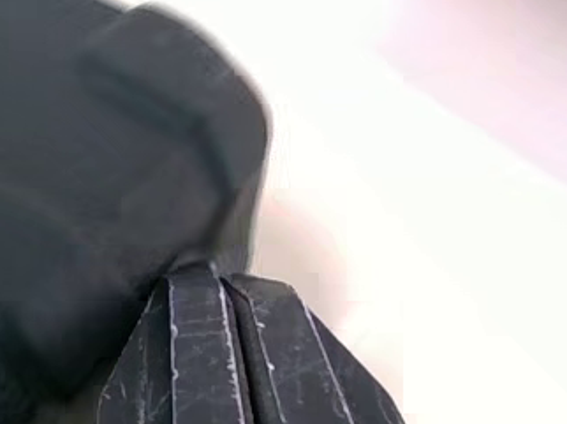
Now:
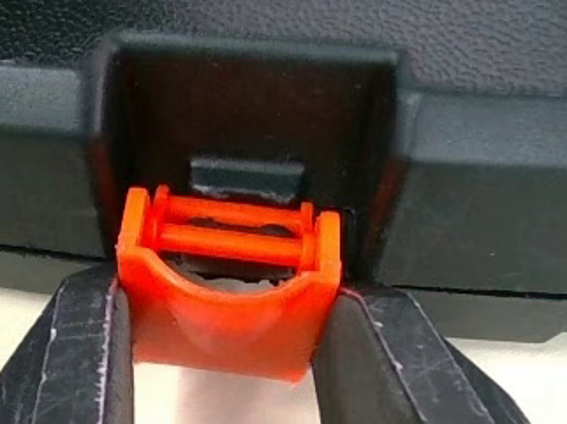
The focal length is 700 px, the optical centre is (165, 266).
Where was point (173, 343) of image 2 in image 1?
out of view
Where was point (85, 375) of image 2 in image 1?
on the gripper
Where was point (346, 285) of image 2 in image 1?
on the gripper
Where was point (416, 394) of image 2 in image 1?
on the gripper
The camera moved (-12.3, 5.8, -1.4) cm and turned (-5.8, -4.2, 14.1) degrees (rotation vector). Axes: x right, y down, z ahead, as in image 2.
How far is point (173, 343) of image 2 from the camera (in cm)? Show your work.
Match in image 1: out of view, so can't triangulate
Depth ≈ 10.0 cm
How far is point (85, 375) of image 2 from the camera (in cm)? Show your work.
Match in image 1: it moves with the camera, so can't triangulate
Depth ≈ 6.9 cm
